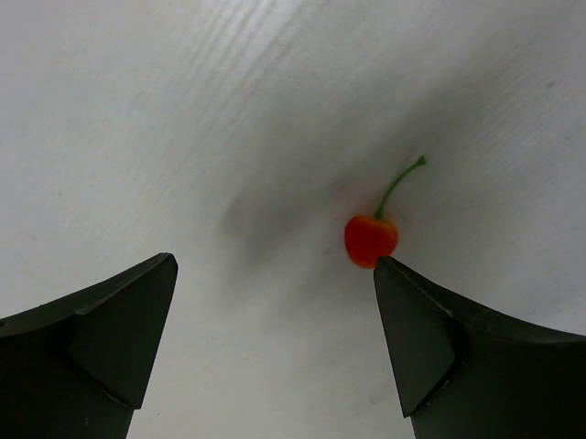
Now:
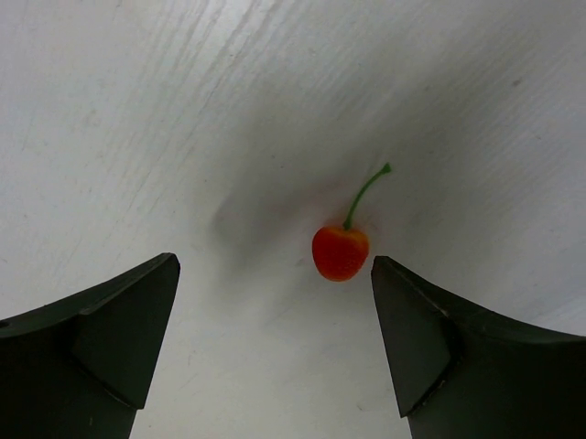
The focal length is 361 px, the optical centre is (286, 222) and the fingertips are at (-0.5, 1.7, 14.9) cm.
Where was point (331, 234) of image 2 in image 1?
[364, 223]
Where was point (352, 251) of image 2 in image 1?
[384, 240]
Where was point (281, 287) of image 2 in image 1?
[305, 276]
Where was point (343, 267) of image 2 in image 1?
[375, 255]
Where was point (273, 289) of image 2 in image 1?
[296, 277]
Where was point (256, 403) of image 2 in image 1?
[268, 394]
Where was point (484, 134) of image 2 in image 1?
[517, 133]
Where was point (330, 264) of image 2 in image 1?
[362, 252]
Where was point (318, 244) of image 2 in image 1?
[350, 232]
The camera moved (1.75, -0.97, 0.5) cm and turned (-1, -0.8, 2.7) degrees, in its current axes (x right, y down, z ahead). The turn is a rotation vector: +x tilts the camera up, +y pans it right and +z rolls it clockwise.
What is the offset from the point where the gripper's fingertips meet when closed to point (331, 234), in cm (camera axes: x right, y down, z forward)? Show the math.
In image 1: (364, 223)
Lens distortion: small
Corrected for the turn = (364, 223) rotated by (1, 0.8, -2.7) degrees = (369, 213)
Disparity in x = 369 − 331 = 38 px
Pixels from centre = 369 − 286 = 83 px
Depth = (focal length × move right − pixels from centre × move ahead) / disparity = (361 × 1.75 − 83 × 0.5) / 38 = (631.75 − 41.5) / 38 = 590.25 / 38 = 15.5 cm
Right of the camera = (x − centre x) × depth / focal length = (331 − 286) × 15.5 / 361 = 1.9 cm
Down from the camera = (y − centre y) × depth / focal length = (234 − 222) × 15.5 / 361 = 0.5 cm
Offset = (right, down, depth) − fingertips = (1.9, 0.5, 15.5) − (-0.5, 1.7, 14.9) = (2.4, -1.2, 0.6) cm
Is that point where the fingertips would close? maybe
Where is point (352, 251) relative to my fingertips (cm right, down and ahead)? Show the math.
In image 1: (384, 240)
Lens distortion: small
Corrected for the turn = (384, 240) rotated by (1, 0.8, -2.7) degrees = (390, 229)
Disparity in x = 390 − 352 = 38 px
Pixels from centre = 390 − 286 = 104 px
Depth = (focal length × move right − pixels from centre × move ahead) / disparity = (361 × 1.75 − 104 × 0.5) / 38 = (631.75 − 52) / 38 = 579.75 / 38 = 15.3 cm
Right of the camera = (x − centre x) × depth / focal length = (352 − 286) × 15.3 / 361 = 2.8 cm
Down from the camera = (y − centre y) × depth / focal length = (251 − 222) × 15.3 / 361 = 1.2 cm
Offset = (right, down, depth) − fingertips = (2.8, 1.2, 15.3) − (-0.5, 1.7, 14.9) = (3.3, -0.5, 0.4) cm
Is that point where the fingertips would close? maybe
